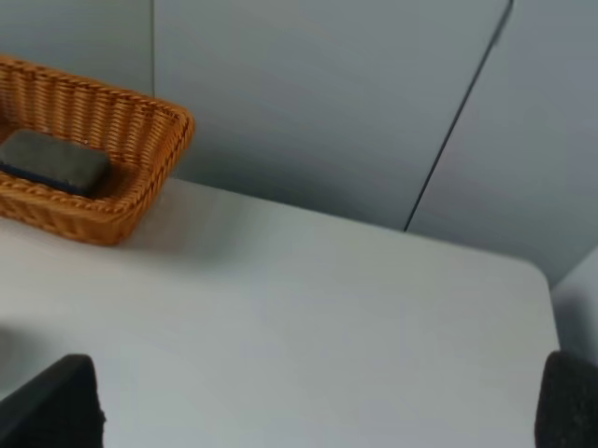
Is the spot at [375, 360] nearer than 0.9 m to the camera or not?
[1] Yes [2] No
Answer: [1] Yes
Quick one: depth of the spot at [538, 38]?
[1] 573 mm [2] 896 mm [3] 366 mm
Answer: [1] 573 mm
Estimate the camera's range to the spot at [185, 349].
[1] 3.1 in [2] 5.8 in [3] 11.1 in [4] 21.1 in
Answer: [4] 21.1 in
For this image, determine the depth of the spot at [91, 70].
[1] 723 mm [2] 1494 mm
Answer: [1] 723 mm
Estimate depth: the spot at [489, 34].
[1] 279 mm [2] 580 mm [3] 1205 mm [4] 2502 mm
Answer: [2] 580 mm
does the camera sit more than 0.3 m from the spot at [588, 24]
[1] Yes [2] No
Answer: [1] Yes
